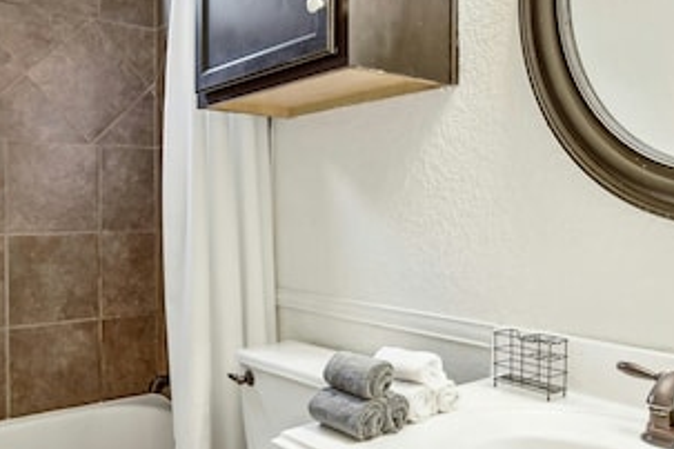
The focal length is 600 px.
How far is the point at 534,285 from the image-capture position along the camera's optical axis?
1.24 metres

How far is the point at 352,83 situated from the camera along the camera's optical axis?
141 centimetres

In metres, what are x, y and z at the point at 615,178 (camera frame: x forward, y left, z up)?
(1.10, -0.49, 0.08)

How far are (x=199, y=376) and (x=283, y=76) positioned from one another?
3.13ft

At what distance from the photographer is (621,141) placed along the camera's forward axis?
3.56 ft

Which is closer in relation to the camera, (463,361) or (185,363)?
(463,361)

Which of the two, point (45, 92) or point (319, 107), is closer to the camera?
point (319, 107)

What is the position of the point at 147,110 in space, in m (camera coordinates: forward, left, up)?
(2.46, 0.80, 0.48)

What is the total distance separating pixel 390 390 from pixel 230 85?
0.86 metres

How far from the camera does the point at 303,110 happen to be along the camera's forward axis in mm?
1757

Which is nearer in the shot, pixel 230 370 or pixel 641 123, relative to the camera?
pixel 641 123

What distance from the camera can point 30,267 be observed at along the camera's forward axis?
7.19 ft

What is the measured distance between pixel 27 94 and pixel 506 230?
181 cm

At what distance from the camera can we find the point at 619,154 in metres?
1.09

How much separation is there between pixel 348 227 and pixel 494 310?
50 cm

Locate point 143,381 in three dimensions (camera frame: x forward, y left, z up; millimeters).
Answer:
(2507, 826, -661)

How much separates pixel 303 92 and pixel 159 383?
1499mm

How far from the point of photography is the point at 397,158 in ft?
4.95

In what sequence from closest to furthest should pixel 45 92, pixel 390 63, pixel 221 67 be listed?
pixel 390 63 → pixel 221 67 → pixel 45 92

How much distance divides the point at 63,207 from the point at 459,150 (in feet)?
5.27

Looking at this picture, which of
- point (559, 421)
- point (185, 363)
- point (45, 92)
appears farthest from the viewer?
point (45, 92)

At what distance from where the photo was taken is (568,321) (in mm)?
1188

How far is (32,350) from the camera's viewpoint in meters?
2.20
